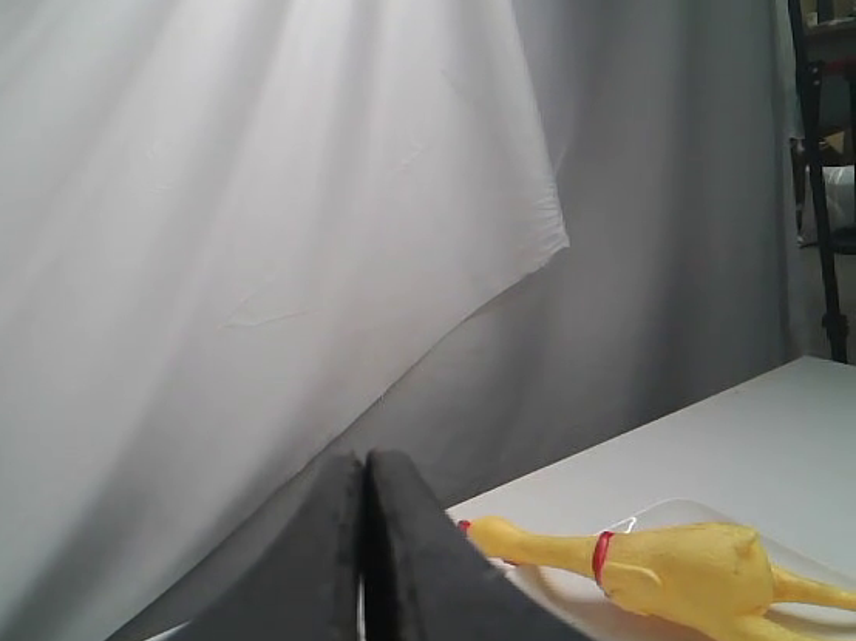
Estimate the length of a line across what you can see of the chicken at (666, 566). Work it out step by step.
Physical size ≈ 6.9 cm
Endpoints: (649, 615), (682, 525)
Apparent size = √((682 - 649)² + (615 - 525)²) = 96 px
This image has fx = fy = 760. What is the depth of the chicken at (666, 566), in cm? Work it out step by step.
Depth = focal length × physical size / apparent size = 760 × 6.9 / 96 = 54.6 cm
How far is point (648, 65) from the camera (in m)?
1.015
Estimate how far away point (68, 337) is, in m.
0.877
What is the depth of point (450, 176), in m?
0.966
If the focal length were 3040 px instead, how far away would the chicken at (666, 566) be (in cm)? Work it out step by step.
Depth = focal length × physical size / apparent size = 3040 × 6.9 / 96 = 218.5 cm
